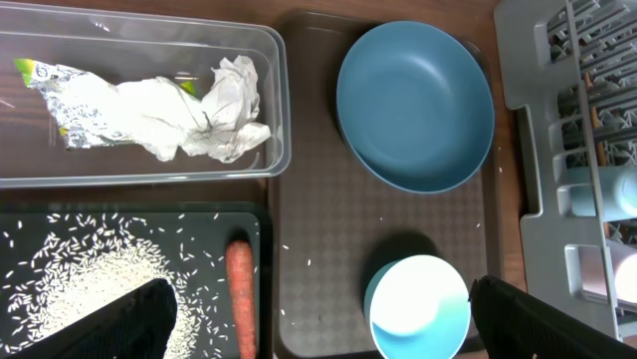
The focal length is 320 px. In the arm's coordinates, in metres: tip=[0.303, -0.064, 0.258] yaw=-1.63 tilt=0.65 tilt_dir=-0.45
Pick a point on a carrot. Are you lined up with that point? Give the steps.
Carrot: pixel (237, 252)
Where the gripper would land if lowered vertically: (251, 245)
Offset right in the image ≈ -0.014 m
Offset up in the image ≈ -0.007 m
Image right, in the arm's axes = (cos(yaw), sin(yaw)) = (cos(-1.63), sin(-1.63)) = (-0.059, -0.998)
Image up, in the arm's axes = (-sin(yaw), cos(yaw)) = (0.998, -0.059)
Move = offset right * image right + offset up * image up = -0.014 * (-0.059, -0.998) + (-0.007) * (0.998, -0.059) = (-0.006, 0.014) m
Goal = tip + move = (0.303, -0.064) + (-0.006, 0.014) = (0.297, -0.050) m
Distance to move = sqrt((-0.006)^2 + 0.014^2) = 0.015 m
Lined up (within 0.02 m)? 0.015 < 0.02, so yes
